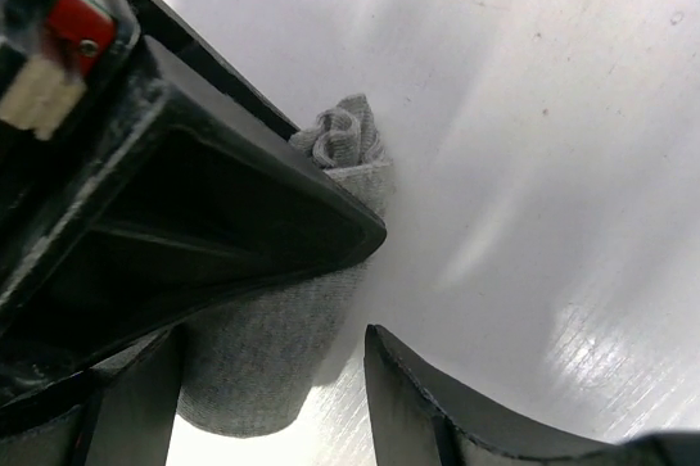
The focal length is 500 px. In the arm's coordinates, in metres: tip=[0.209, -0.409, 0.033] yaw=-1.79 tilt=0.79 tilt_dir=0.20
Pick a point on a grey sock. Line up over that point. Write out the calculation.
Grey sock: pixel (257, 351)
Where the gripper would land: (273, 333)
Offset right in the image ≈ 0.001 m
Offset up in the image ≈ -0.002 m
Image right, in the arm's axes = (cos(yaw), sin(yaw)) = (cos(-1.79), sin(-1.79)) = (-0.217, -0.976)
Image up, in the arm's axes = (-sin(yaw), cos(yaw)) = (0.976, -0.217)
Move = offset right × image right + offset up × image up = 0.001 × (-0.217, -0.976) + (-0.002) × (0.976, -0.217) = (-0.002, -0.001) m
New position = tip + move = (0.209, -0.409) + (-0.002, -0.001) = (0.207, -0.410) m
Distance to move = √((-0.002)² + (-0.001)²) = 0.002 m
Lined up before moving (within 0.02 m)? 0.002 < 0.02, so yes
